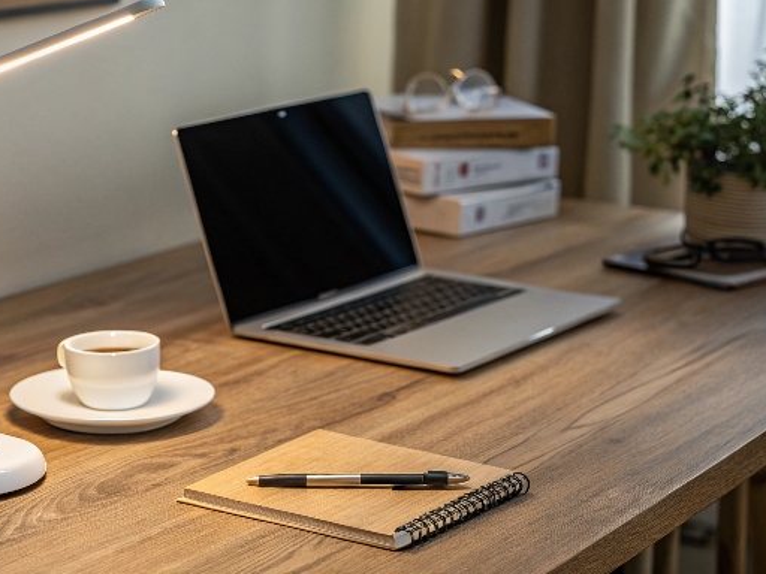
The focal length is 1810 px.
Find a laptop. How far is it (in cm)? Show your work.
Position in the image: (344, 247)
Opposite edges: (174, 136), (515, 349)
Apparent size = sqrt((515 - 174)**2 + (349 - 136)**2) = 402 px
Actual size ~ 34.7 cm
Distance = focal length * actual size / apparent size = 1810 * 34.7 / 402 = 156.2 cm
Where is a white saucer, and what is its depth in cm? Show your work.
Position in the image: (109, 422)
Opposite edges: (14, 402), (213, 398)
Apparent size = sqrt((213 - 14)**2 + (402 - 398)**2) = 199 px
Actual size ~ 14.1 cm
Distance = focal length * actual size / apparent size = 1810 * 14.1 / 199 = 128.2 cm
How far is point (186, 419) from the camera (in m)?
1.293
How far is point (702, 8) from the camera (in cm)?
195.7
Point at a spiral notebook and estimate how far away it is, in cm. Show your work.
Position in the image: (356, 504)
Opposite edges: (189, 486), (524, 492)
Apparent size = sqrt((524 - 189)**2 + (492 - 486)**2) = 335 px
Actual size ~ 20.9 cm
Distance = focal length * actual size / apparent size = 1810 * 20.9 / 335 = 112.9 cm
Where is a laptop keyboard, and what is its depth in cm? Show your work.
Position in the image: (395, 311)
Opposite edges: (276, 329), (521, 290)
Apparent size = sqrt((521 - 276)**2 + (329 - 290)**2) = 248 px
Actual size ~ 21.1 cm
Distance = focal length * actual size / apparent size = 1810 * 21.1 / 248 = 154.0 cm
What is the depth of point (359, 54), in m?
2.056
